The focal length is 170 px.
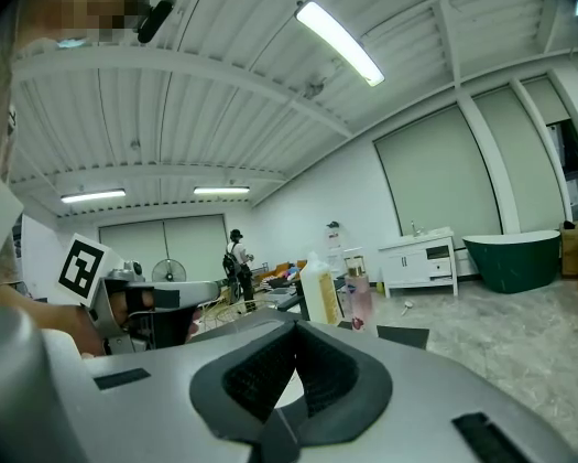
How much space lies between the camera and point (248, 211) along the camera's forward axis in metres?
5.481

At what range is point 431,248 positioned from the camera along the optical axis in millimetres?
1652

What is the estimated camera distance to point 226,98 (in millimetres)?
1660

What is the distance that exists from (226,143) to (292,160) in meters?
1.539

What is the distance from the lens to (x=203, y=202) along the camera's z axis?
463.9 centimetres

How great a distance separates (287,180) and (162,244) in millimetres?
3737

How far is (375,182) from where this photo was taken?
2.682 meters

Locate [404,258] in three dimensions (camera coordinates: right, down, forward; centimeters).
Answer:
(154.2, 34.7, 191.0)

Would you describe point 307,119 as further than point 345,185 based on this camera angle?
No

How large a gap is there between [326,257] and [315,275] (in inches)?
126.56

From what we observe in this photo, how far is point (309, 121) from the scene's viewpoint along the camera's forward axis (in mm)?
2442

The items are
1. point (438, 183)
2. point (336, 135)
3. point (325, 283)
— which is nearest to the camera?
point (325, 283)

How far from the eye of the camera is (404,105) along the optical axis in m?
1.878

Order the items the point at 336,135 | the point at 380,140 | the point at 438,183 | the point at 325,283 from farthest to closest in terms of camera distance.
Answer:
1. the point at 336,135
2. the point at 380,140
3. the point at 438,183
4. the point at 325,283

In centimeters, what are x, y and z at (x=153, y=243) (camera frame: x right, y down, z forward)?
(-361.9, 26.5, 375.6)

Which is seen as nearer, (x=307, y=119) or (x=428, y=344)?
(x=428, y=344)

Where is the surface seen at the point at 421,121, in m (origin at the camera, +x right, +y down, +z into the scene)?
(2.109, -1.821, 1.974)

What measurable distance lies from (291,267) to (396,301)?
9.184ft

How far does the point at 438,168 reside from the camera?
1.904 meters

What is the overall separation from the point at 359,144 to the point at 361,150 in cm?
12.7

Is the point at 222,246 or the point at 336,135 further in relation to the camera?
the point at 222,246

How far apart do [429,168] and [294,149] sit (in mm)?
2447

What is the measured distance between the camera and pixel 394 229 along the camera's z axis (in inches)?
98.27
